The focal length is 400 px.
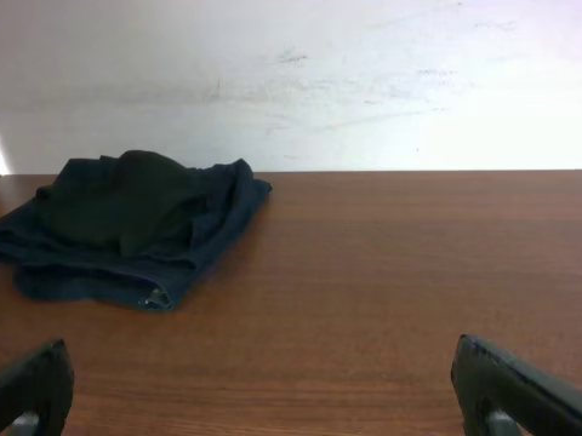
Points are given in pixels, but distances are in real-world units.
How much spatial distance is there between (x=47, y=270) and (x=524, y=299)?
17.78 inches

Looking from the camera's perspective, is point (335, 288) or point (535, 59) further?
point (535, 59)

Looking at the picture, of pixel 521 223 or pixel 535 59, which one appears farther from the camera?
pixel 535 59

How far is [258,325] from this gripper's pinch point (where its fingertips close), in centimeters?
25.2

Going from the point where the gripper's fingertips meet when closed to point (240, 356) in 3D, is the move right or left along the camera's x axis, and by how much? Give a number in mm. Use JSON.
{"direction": "left", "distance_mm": 33}

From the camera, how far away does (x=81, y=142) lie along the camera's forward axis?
0.626m

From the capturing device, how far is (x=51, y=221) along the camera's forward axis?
409 millimetres

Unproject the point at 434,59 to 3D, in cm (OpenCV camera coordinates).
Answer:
(19.2, -21.3, 54.1)

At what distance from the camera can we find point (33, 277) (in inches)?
14.74

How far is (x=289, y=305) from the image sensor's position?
1.180 feet

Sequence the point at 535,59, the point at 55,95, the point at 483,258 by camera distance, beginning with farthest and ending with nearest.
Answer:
the point at 55,95 > the point at 535,59 > the point at 483,258

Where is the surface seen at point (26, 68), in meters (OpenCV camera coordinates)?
(-0.406, -0.230, 0.574)

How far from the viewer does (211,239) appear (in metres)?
0.398

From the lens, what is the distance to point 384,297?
368 millimetres

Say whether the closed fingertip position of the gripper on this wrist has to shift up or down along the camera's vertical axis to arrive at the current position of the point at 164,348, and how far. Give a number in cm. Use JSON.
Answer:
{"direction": "down", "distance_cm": 7.3}

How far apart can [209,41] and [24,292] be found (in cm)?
39.4

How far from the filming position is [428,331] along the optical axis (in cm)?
33.2

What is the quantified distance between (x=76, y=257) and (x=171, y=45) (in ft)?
1.108

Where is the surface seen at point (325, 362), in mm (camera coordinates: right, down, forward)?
(26, 111, 303)

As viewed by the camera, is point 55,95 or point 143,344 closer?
point 143,344

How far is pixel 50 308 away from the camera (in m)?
0.359

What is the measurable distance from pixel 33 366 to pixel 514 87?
24.84 inches

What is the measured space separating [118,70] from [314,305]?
0.459 metres

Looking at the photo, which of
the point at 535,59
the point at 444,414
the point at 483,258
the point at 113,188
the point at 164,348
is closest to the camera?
the point at 444,414

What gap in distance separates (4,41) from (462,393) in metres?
0.725

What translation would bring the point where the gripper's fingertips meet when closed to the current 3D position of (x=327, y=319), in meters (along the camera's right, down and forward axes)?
(0.039, 0.054, 0.251)

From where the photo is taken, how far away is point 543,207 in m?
0.508
